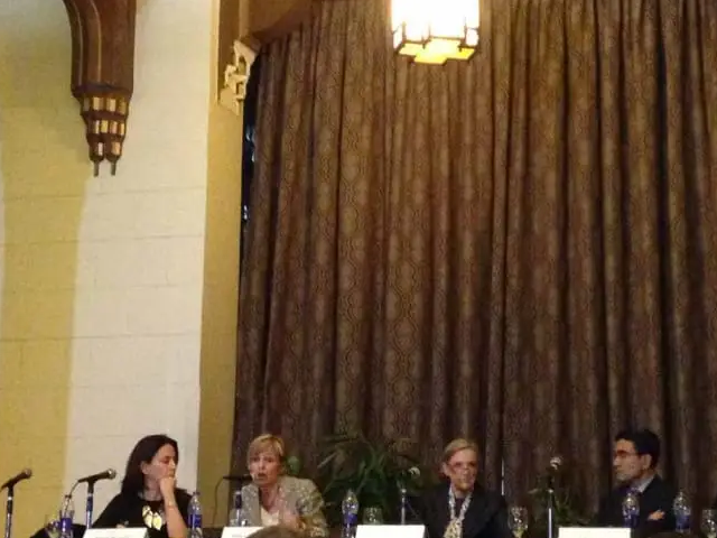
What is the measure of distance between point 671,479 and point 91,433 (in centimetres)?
347

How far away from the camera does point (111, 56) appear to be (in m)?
8.39

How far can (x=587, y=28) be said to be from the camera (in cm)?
832

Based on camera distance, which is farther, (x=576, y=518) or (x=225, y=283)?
(x=225, y=283)

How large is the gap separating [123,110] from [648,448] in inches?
157

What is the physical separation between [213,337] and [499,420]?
5.95 feet

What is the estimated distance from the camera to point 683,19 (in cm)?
815

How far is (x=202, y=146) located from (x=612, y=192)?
2530 mm

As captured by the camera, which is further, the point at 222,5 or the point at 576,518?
the point at 222,5

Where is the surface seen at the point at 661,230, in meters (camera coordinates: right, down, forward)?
(1.83, -0.23, 7.97)

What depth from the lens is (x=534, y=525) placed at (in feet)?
20.7

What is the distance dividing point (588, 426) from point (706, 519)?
2.57m

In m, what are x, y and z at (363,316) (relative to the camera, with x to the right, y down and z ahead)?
(0.03, 0.30, 8.37)

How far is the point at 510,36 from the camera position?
8500mm

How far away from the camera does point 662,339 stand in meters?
7.85

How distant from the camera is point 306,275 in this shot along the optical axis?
8586 millimetres

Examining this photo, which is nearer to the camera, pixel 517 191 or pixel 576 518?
pixel 576 518

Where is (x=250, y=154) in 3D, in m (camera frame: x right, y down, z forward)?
(-0.72, -0.77, 9.06)

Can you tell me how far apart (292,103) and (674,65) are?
250cm

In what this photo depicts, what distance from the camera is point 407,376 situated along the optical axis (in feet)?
26.8

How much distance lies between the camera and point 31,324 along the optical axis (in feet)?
27.9
